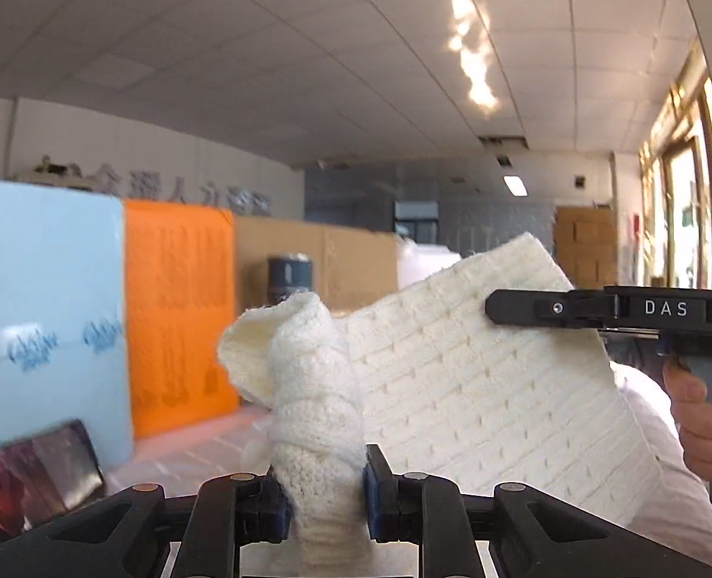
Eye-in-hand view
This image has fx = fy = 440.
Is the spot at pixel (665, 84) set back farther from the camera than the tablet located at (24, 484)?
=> Yes.
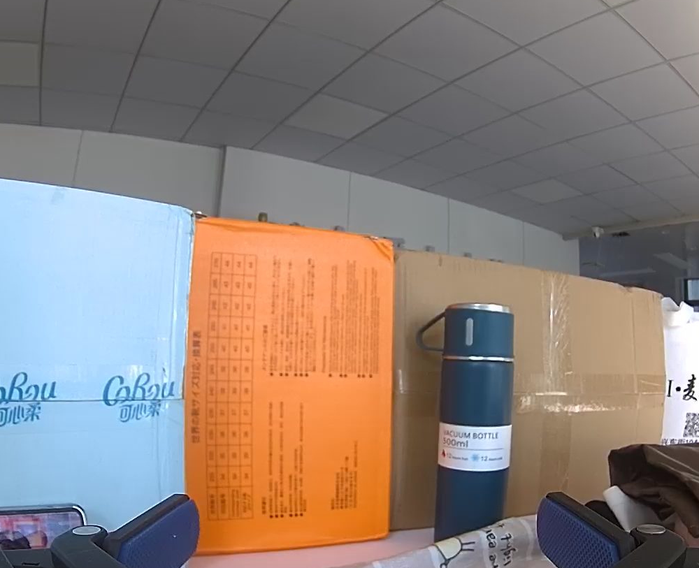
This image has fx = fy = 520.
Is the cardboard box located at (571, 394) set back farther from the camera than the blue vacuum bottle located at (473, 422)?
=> Yes.
